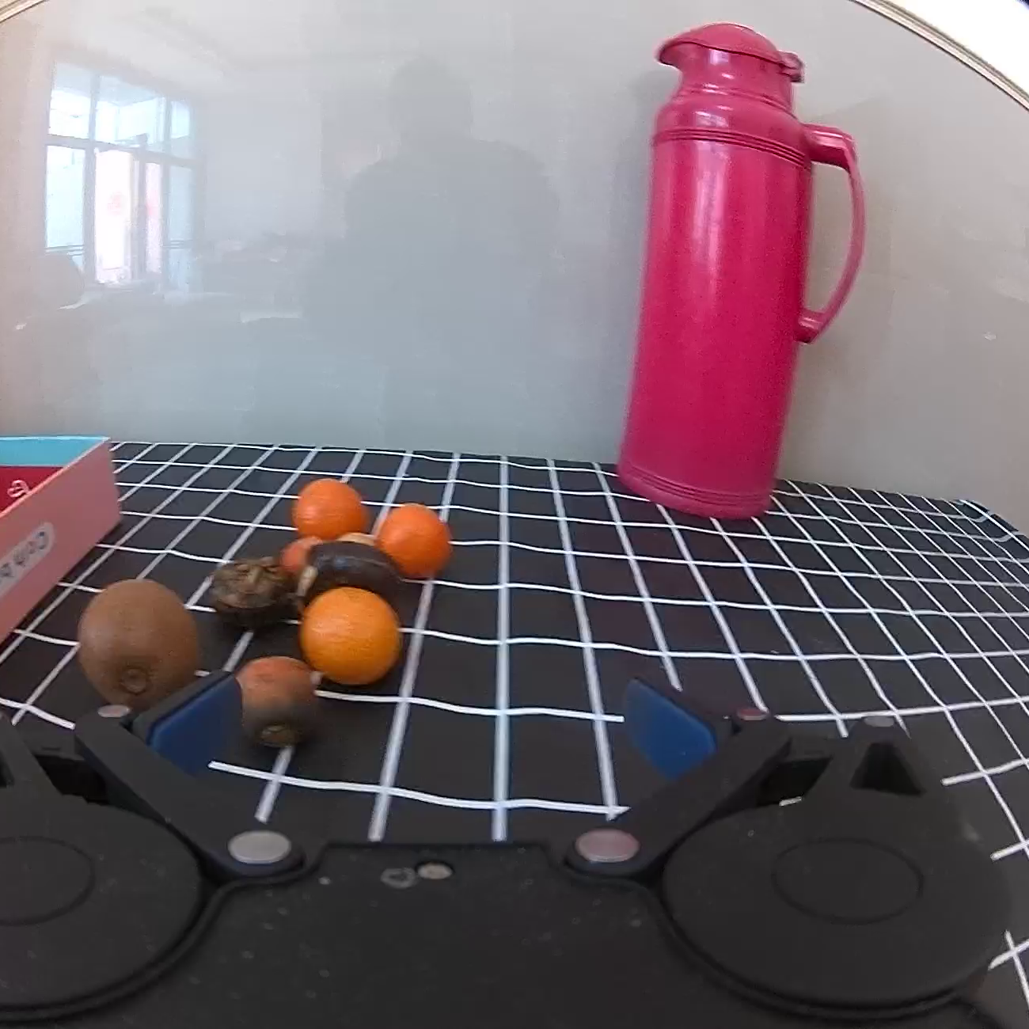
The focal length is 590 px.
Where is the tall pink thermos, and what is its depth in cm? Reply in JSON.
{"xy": [727, 278], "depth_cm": 34.4}
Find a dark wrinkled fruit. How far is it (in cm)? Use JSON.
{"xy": [254, 592], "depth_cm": 26.1}
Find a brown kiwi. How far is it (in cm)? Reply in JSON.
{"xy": [138, 639], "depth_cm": 19.2}
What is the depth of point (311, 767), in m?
0.196
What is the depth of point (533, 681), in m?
0.244
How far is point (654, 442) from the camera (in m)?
0.420
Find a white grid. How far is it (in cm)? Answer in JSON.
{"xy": [688, 634], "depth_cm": 27.5}
